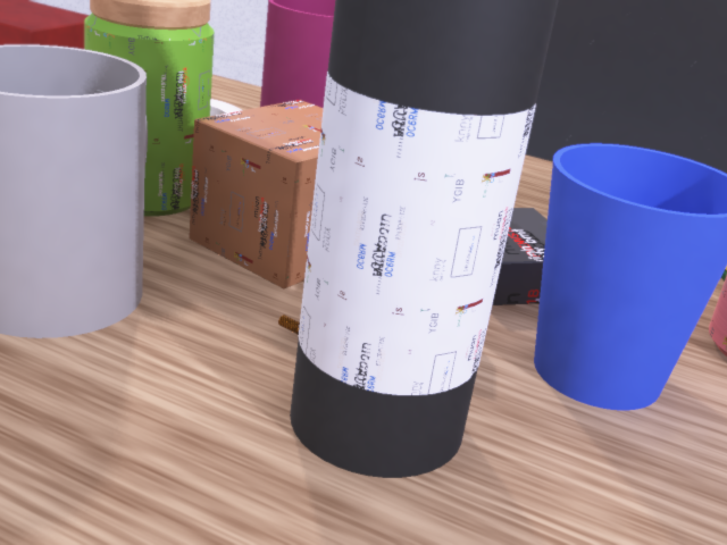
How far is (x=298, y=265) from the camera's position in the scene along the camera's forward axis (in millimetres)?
483

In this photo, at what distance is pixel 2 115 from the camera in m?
0.36

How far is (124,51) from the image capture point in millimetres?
495

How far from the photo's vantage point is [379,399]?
0.33 meters

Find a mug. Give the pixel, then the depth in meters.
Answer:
(43, 186), 0.376 meters

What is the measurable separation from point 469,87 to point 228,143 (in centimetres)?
22.4

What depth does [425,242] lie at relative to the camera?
304mm

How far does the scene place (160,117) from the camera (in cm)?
51.4

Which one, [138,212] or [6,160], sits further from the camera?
[138,212]

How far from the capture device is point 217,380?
39.6 centimetres

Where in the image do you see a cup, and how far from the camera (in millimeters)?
(629, 268), 375 millimeters

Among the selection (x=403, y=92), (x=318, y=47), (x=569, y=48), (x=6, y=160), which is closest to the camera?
(x=403, y=92)

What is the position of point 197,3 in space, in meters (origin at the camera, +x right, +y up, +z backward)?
(-0.096, 0.155, -0.504)

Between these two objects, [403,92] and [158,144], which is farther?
[158,144]

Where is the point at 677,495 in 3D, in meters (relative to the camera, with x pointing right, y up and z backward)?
(0.130, -0.093, -0.364)

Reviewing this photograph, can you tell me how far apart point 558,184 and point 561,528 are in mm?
149

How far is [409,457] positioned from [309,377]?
51mm

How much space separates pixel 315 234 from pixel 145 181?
0.23 meters

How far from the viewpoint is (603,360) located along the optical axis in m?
0.40
